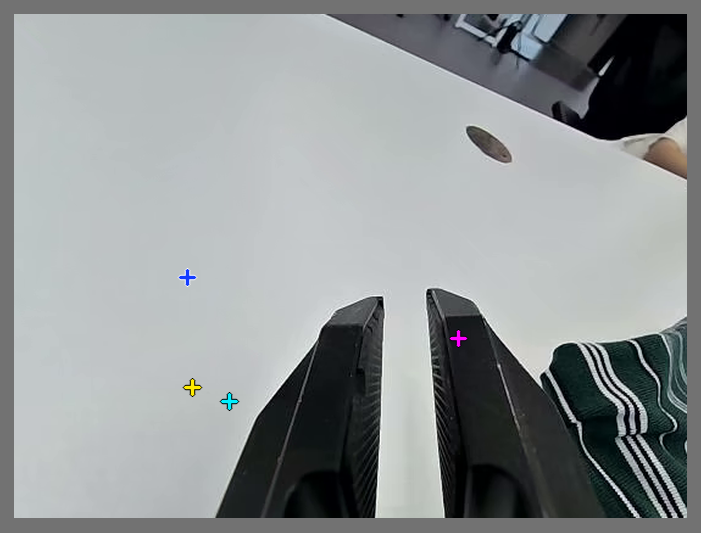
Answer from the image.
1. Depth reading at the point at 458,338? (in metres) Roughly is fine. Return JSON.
{"value_m": 0.07}
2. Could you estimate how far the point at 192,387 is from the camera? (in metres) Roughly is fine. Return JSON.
{"value_m": 0.13}
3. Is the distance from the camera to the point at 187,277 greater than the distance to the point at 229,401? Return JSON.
{"value": true}
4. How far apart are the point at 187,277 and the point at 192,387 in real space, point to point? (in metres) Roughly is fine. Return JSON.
{"value_m": 0.05}
